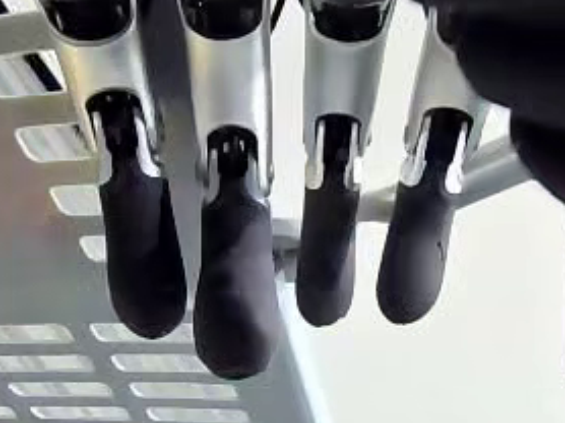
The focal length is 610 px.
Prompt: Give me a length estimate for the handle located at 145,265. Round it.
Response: 5 centimeters

